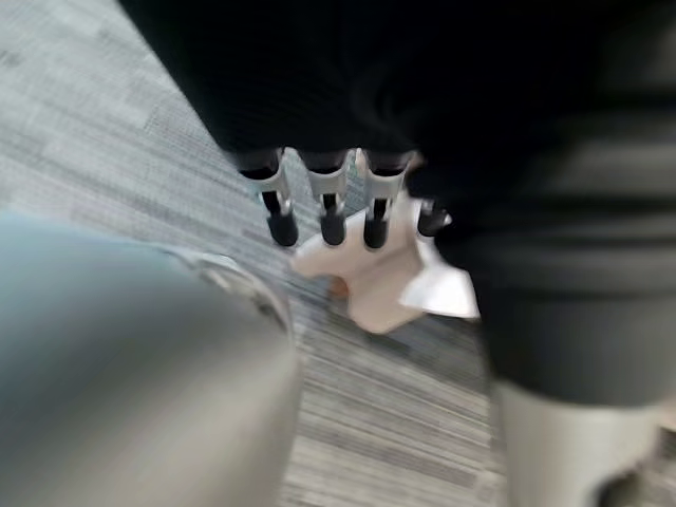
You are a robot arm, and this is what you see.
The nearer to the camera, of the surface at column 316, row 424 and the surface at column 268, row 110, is the surface at column 268, row 110.
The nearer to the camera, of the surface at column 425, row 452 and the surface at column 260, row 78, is the surface at column 260, row 78.
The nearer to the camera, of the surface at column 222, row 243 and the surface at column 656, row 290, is the surface at column 656, row 290.
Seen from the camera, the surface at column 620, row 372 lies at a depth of 0.063 metres.
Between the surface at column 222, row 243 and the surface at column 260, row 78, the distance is 0.520 metres.
